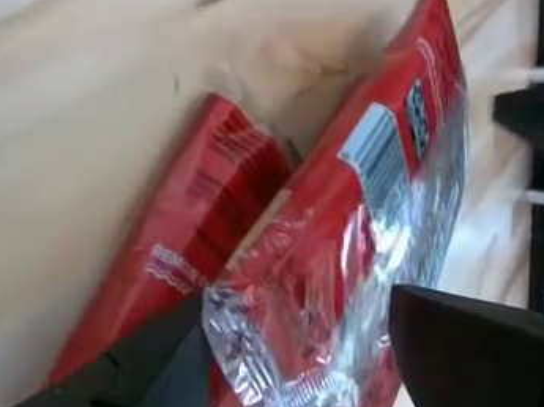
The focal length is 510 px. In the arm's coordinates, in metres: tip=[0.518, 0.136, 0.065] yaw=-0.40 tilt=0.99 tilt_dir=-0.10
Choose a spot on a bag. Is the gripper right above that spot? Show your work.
Bag: at (376, 171)
Going straight down, the gripper lands at: (173, 290)
Error right in the picture ≈ 0.060 m
Error up in the picture ≈ 0.030 m
Picture right, in the arm's axes = (cos(yaw), sin(yaw)) = (cos(-0.40), sin(-0.40)) = (0.921, -0.389)
Picture up, in the arm's axes = (-sin(yaw), cos(yaw)) = (0.389, 0.921)
Move = error right * picture right + error up * picture up = 0.060 * (0.921, -0.389) + 0.030 * (0.389, 0.921) = (0.067, 0.004) m
Target = tip + move = (0.518, 0.136) + (0.067, 0.004) = (0.585, 0.140) m
Distance to move = sqrt(0.067^2 + 0.004^2) = 0.067 m
Lined up (within 0.02 m)? 0.067 >= 0.02, so no
